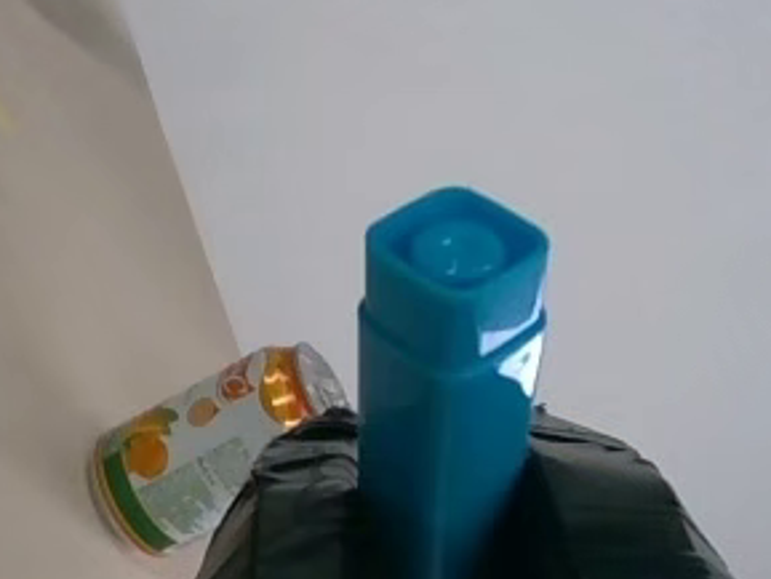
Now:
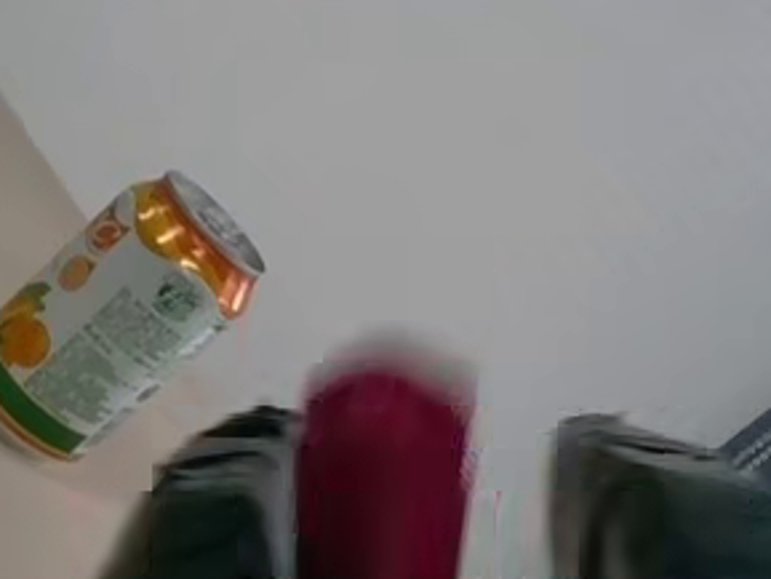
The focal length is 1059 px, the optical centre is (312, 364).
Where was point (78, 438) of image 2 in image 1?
[170, 542]
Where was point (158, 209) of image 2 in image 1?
[281, 376]
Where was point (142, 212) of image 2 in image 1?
[268, 375]
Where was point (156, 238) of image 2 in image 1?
[272, 401]
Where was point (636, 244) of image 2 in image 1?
[724, 454]
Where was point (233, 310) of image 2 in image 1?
hidden
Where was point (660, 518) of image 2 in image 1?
on the gripper
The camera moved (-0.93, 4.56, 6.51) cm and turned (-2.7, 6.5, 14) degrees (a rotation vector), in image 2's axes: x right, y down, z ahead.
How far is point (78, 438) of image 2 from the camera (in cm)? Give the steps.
Same point in image 1: (170, 542)
Lens distortion: small
With the camera's turn undone = (170, 542) rotated by (2.7, -6.5, -14) degrees = (90, 538)
Parallax in y = 538 - 438 = 100 px
Pixels from centre = 538 - 364 = 174 px
Depth = (focal length * move down - pixels from centre * move ahead) / parallax = (1059 * 4.56 - 174 * 6.51) / 100 = (4829.04 - 1132.74) / 100 = 3696.3 / 100 = 37.0 cm
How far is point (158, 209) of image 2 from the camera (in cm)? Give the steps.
Same point in image 1: (281, 376)
Lens distortion: small
With the camera's turn undone = (281, 376) rotated by (2.7, -6.5, -14) degrees = (159, 348)
Parallax in y = 348 - 209 = 139 px
Pixels from centre = 348 - 364 = -16 px
Depth = (focal length * move down - pixels from centre * move ahead) / parallax = (1059 * 4.56 - (-16) * 6.51) / 139 = (4829.04 - (-104.16)) / 139 = 4933.2 / 139 = 35.5 cm
